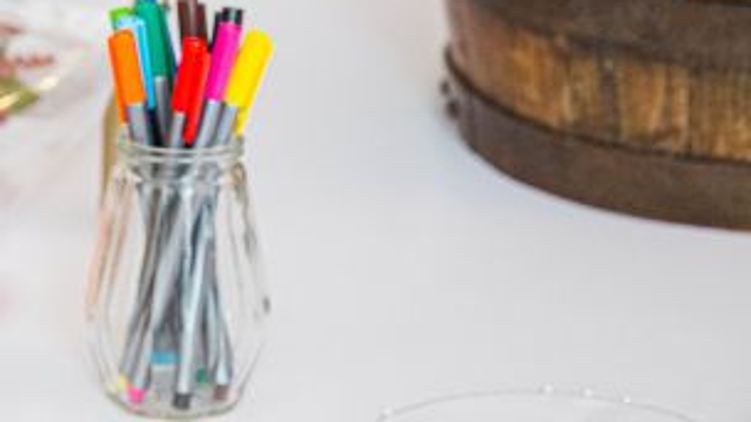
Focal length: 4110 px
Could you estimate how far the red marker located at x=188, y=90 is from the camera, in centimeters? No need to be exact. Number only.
167
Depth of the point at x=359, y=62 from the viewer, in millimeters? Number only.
2074
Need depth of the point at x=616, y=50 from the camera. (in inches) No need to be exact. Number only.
73
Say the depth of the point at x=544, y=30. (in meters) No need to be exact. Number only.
1.88
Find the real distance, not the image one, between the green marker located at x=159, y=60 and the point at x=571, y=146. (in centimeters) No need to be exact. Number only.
30
